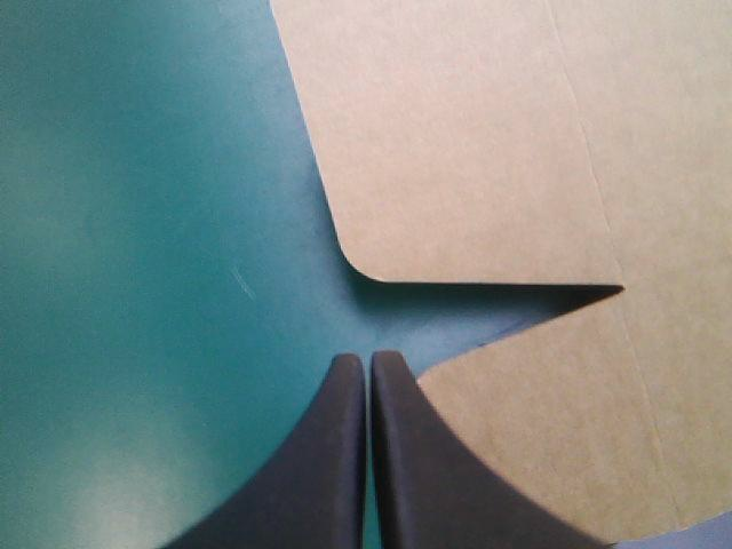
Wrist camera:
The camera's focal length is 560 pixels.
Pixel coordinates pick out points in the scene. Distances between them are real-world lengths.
Operator: How distant is the point at [270, 200] from the point at [137, 18]?
Robot: 4.9 inches
Operator: How distant is the point at [573, 93] from the point at [128, 373]?
Robot: 8.5 inches
Operator: How distant is the point at [336, 119] from the point at [636, 146]?
Robot: 4.4 inches
Operator: How far away from the viewer does the point at [336, 119] sit?
Robot: 8.4 inches
